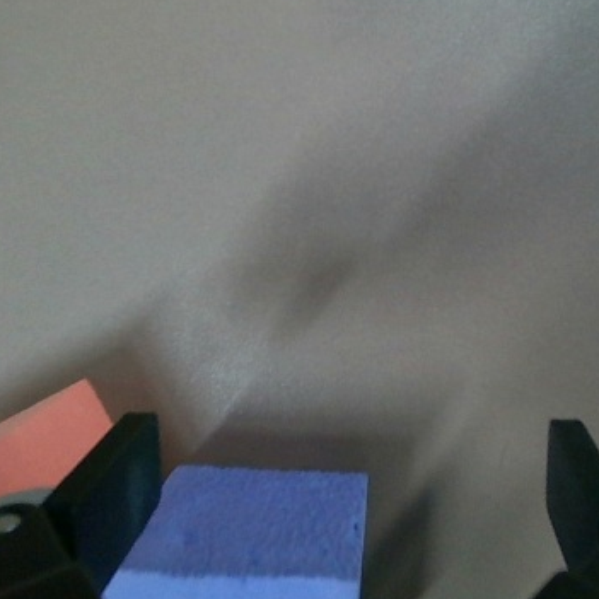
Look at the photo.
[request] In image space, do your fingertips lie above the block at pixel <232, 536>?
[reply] Yes
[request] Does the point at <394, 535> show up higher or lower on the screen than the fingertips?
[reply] Lower
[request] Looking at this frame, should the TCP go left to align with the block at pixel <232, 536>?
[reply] Yes
